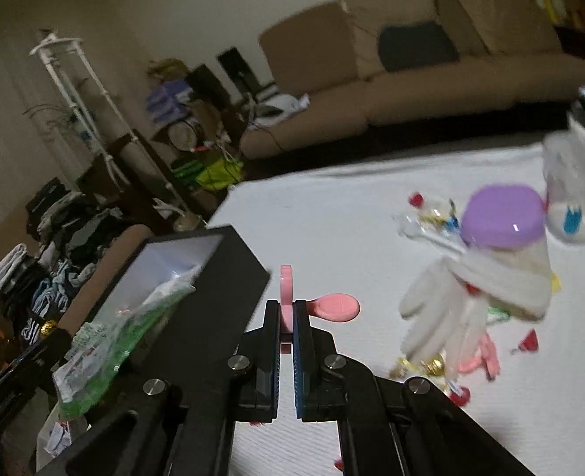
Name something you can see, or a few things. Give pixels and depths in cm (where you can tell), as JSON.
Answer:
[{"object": "box", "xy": [215, 289], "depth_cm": 34.3}, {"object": "clear plastic cup", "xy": [572, 184]}, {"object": "white tablecloth", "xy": [330, 228], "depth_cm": 47.3}, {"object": "purple case", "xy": [502, 217], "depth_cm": 27.6}, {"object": "pink plastic clip", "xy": [322, 305], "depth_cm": 12.1}, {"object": "white glove", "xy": [462, 303], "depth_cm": 26.5}]

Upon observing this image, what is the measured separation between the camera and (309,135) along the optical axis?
1070 millimetres

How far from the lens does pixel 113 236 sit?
987 mm

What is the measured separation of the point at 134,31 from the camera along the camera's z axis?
5.059 ft

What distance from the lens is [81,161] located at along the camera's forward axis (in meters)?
1.245

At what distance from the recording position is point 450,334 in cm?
24.8

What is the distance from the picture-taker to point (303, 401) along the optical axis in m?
0.068

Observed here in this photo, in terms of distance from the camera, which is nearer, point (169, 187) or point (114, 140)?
point (114, 140)

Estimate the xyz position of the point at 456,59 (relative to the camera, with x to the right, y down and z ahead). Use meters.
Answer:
(0.787, -0.842, 0.912)

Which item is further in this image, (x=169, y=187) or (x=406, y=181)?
(x=169, y=187)

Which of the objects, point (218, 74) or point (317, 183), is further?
point (218, 74)

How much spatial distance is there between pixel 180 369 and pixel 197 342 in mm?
42

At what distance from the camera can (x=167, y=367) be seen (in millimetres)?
260

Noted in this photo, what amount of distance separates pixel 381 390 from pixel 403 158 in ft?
1.766

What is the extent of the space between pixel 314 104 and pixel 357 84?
0.282m

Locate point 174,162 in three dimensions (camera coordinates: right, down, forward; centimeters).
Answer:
(-88.3, -57.3, 186.2)

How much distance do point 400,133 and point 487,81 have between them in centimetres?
43.7

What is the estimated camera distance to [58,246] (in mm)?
849
